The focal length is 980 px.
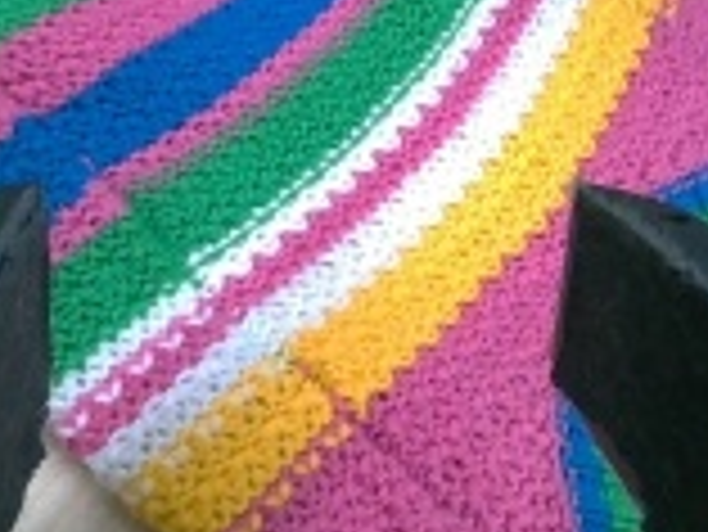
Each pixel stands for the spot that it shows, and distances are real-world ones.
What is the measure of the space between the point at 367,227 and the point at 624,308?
0.072 metres

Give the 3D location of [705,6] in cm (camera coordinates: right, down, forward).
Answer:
(7.2, -5.4, 21.0)

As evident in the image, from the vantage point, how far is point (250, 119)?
161mm

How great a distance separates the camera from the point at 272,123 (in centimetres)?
16.3

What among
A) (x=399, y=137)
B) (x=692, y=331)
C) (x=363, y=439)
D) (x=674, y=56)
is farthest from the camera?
(x=674, y=56)

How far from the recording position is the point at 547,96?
0.609ft

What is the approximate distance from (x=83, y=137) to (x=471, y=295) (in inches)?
2.63

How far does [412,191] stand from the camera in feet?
0.548

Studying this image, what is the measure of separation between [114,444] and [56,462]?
0.035ft

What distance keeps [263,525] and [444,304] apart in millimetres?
47

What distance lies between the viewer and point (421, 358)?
0.503 feet

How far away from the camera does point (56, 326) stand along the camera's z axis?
13.6 centimetres

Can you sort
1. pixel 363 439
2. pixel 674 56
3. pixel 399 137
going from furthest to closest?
pixel 674 56, pixel 399 137, pixel 363 439

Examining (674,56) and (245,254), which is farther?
(674,56)

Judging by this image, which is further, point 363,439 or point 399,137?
point 399,137

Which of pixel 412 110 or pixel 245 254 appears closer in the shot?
pixel 245 254

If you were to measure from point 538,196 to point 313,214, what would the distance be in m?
0.042

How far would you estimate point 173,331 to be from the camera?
0.465ft

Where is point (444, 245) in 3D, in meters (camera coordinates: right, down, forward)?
(0.014, -0.004, 0.165)

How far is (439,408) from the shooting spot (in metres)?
0.150

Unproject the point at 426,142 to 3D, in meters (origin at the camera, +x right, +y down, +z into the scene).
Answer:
(0.012, -0.022, 0.172)

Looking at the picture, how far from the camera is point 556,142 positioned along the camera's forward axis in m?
0.181

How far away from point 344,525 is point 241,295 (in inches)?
1.42
